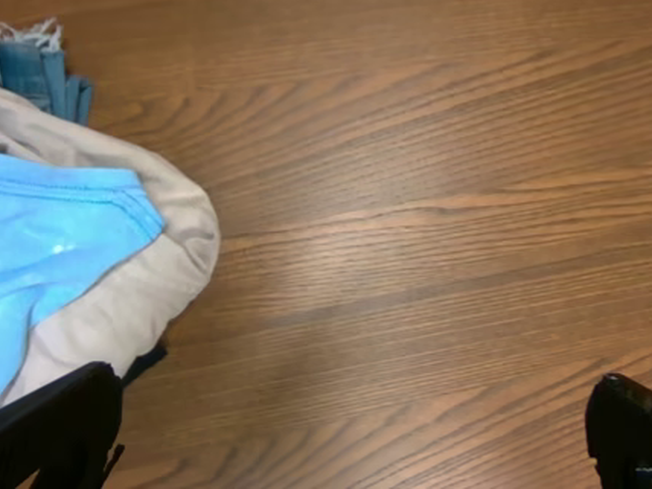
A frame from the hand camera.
Operator: Which direction, left or right, aligns the end effector with the blue cloth at (2, 230)?
Robot: Left.
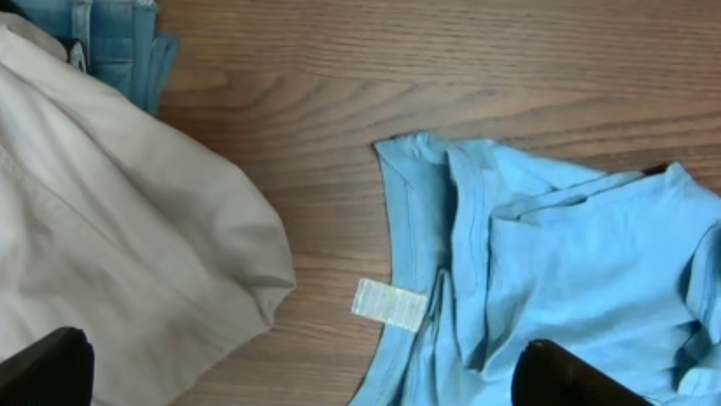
Operator: Which direction, left or right, aligns the end effector with the blue cloth at (693, 287)?
Robot: Right.
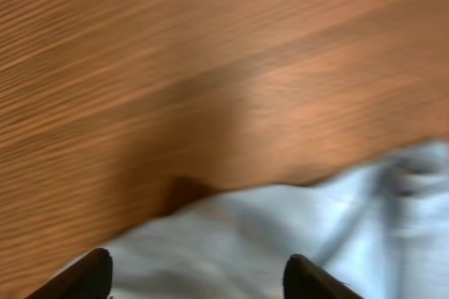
Operator: Which direction, left or right, aligns the end effector with the cloth at (385, 224)?
Robot: Right.
